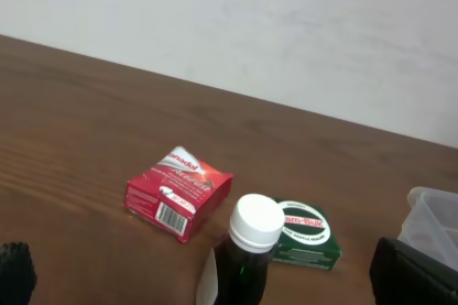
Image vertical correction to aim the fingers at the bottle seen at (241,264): down
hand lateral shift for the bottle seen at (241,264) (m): right by 0.03
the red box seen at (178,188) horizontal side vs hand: left
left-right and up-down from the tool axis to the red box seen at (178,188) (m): left by 0.01; down by 0.12
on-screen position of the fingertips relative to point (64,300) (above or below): above
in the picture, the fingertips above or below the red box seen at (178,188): below
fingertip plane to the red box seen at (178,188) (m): 0.20
